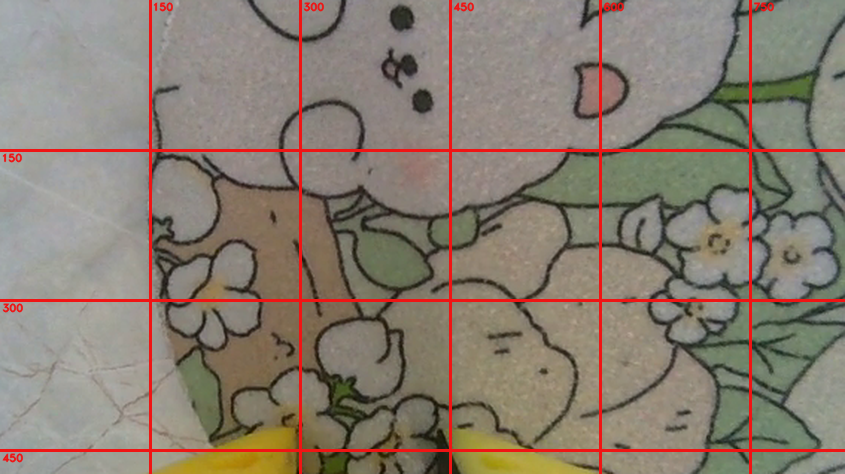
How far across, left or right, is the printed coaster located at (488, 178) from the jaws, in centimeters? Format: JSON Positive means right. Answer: {"right_cm": 1.7}
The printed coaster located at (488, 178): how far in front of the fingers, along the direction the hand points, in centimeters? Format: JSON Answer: {"answer_cm": 1.2}
